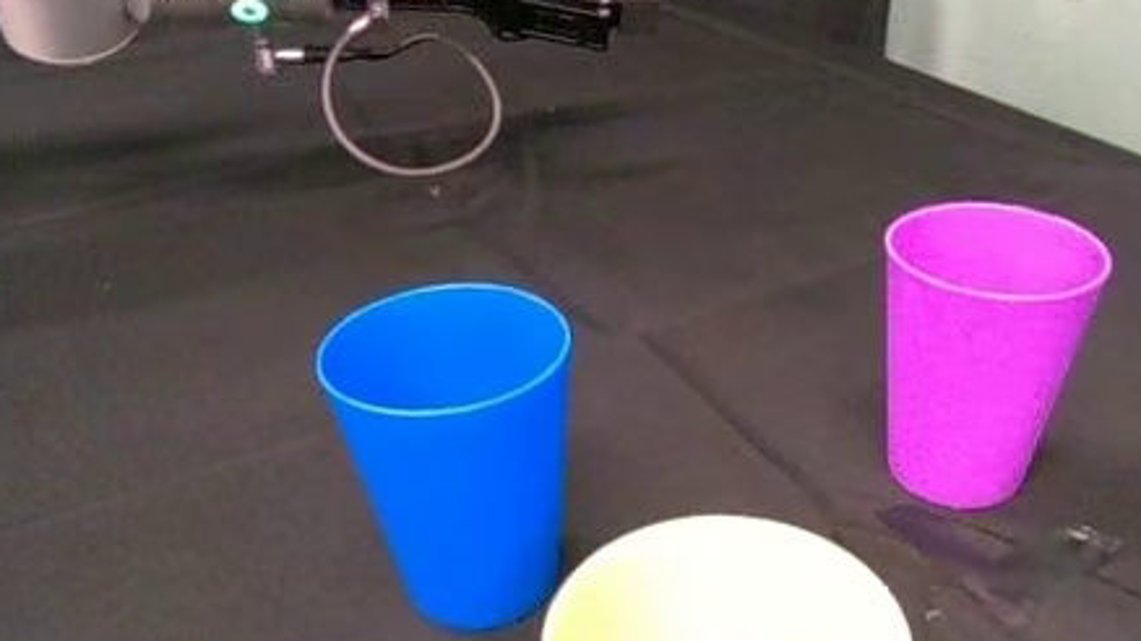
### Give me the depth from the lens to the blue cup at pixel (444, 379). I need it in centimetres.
29.6 cm

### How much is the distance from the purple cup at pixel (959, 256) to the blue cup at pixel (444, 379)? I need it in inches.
6.6 in

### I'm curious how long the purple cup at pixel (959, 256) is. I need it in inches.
3.7 in

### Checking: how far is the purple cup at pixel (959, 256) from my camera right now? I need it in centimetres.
33.0 cm

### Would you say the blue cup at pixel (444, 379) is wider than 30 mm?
Yes

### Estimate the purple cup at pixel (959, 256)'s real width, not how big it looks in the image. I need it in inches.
2.1 in

